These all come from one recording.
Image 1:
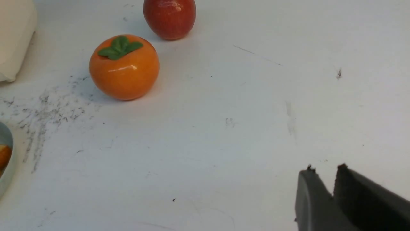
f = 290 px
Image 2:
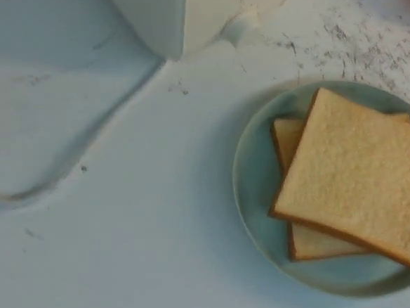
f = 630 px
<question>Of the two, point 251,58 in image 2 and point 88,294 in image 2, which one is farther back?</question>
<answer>Point 251,58 in image 2, it's more distant.</answer>
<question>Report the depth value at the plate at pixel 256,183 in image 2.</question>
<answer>The depth is 49.5 centimetres.</answer>
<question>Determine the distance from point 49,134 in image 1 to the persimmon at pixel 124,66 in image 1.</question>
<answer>The distance is about 11.8 centimetres.</answer>
